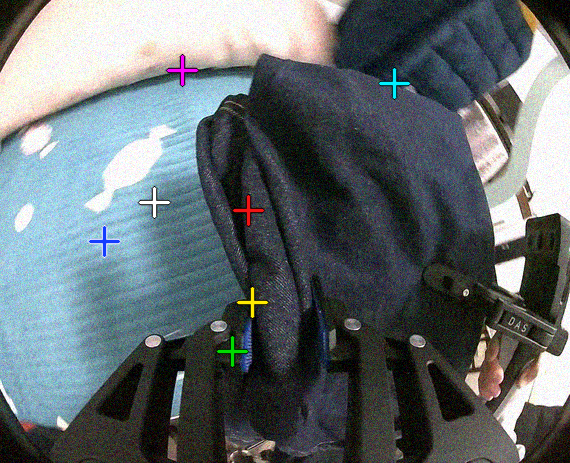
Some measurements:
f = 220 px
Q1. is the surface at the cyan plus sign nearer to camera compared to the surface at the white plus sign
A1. no

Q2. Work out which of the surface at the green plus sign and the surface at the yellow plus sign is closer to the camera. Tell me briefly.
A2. Looks like the surface at the green plus sign.

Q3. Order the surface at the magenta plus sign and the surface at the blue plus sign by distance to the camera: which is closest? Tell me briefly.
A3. Going with the surface at the blue plus sign.

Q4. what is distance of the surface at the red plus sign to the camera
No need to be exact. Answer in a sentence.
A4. It's roughly 0.12 meters from the lens.

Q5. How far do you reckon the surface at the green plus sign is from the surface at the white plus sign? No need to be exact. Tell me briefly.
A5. Close to 0.27 meters.

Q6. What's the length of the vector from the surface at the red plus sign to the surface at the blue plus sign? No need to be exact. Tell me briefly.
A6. Approximately 0.25 meters.

